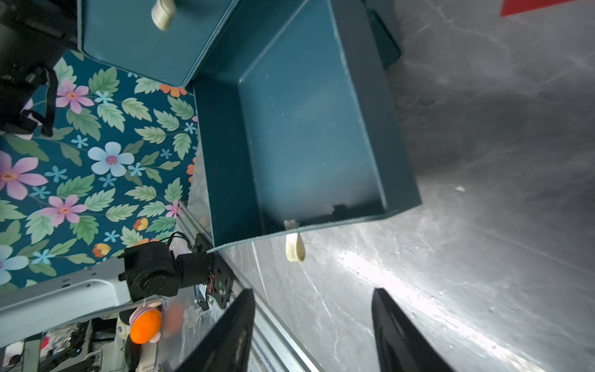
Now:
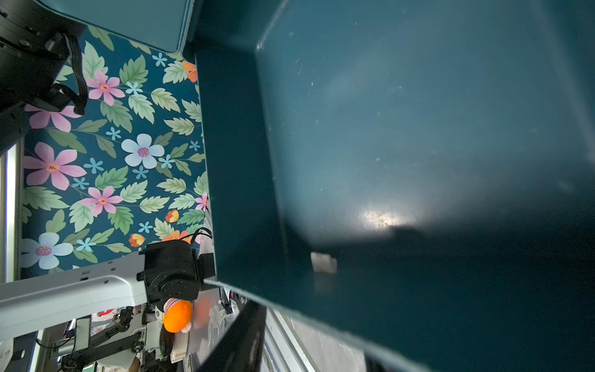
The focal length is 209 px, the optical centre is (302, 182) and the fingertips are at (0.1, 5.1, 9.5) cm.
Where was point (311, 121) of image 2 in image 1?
[282, 137]
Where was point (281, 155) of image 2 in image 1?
[260, 165]
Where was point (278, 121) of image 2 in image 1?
[257, 137]
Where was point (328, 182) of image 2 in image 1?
[294, 179]
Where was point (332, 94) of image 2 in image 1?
[296, 119]
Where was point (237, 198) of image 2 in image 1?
[229, 196]
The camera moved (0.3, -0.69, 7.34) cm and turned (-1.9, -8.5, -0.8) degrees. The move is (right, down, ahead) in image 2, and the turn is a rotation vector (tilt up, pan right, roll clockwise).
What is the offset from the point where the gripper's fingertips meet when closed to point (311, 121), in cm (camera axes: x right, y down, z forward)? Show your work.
In image 1: (282, 137)
Lens distortion: small
Without the rotation = (282, 137) rotated by (1.9, 8.5, 0.8) degrees = (314, 130)
Parallax in y = 130 - 121 = 9 px, too small to triangulate
Depth by eye ≈ 13.9 cm
Right of the camera ≈ 0.6 cm
Down from the camera ≈ -3.9 cm
From the fingertips = (right, down, depth) - fingertips = (0.6, -3.9, 13.9) - (0.1, 5.1, 9.5) = (0.5, -9.0, 4.4) cm
If I closed now, would that point be between the fingertips? no
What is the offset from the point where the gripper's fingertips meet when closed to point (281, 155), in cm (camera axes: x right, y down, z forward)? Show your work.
In image 1: (260, 165)
Lens distortion: small, but non-square pixels can throw off triangulation
Depth by eye ≈ 16.7 cm
Right of the camera = (x - centre x) * depth / focal length = (281 - 302) * 16.7 / 209 = -1.7 cm
Down from the camera = (y - centre y) * depth / focal length = (155 - 182) * 16.7 / 209 = -2.2 cm
From the fingertips = (right, down, depth) - fingertips = (-1.7, -2.2, 16.7) - (0.1, 5.1, 9.5) = (-1.8, -7.3, 7.2) cm
If I closed now, would that point be between the fingertips? no
